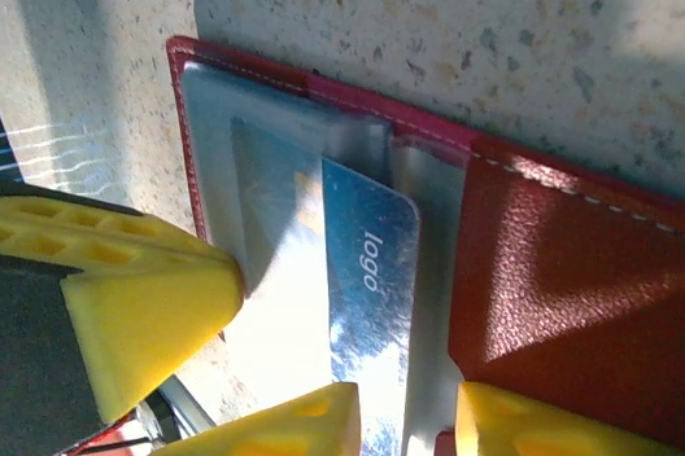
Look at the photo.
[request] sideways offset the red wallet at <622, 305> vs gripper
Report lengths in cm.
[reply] 2.7 cm to the right
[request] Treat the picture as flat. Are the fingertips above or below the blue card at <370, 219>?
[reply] below
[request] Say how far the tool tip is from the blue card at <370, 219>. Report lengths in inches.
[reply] 1.4 in
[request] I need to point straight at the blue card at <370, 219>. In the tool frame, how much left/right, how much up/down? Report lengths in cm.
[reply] 0.6 cm to the left and 3.5 cm up
